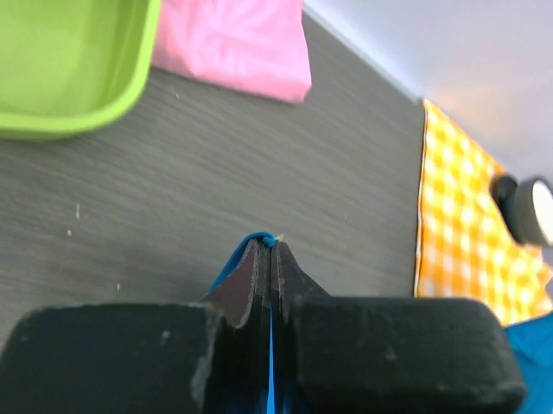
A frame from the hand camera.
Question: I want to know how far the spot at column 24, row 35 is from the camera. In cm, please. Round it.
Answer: About 26 cm.

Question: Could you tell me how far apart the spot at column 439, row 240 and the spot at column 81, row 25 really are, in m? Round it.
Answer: They're about 0.52 m apart.

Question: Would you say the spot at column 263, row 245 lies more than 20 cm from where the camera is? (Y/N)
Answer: N

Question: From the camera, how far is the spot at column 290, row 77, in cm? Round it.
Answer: Roughly 37 cm from the viewpoint.

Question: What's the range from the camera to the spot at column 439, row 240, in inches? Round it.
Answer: About 21 in from the camera.

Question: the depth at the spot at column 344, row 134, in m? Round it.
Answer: Its depth is about 0.46 m.

